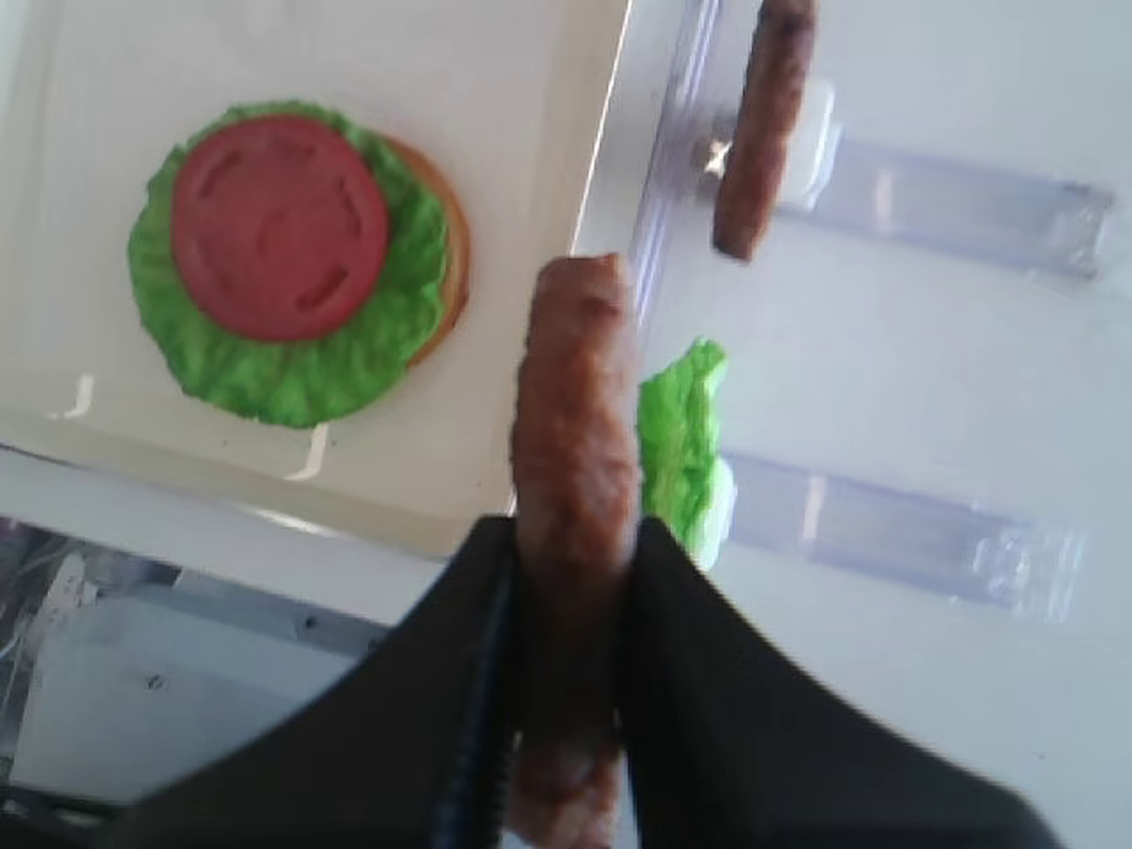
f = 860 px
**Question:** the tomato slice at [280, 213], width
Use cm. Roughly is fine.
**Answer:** Approximately 8 centimetres

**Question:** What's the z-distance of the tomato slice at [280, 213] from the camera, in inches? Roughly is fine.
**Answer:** Approximately 12 inches

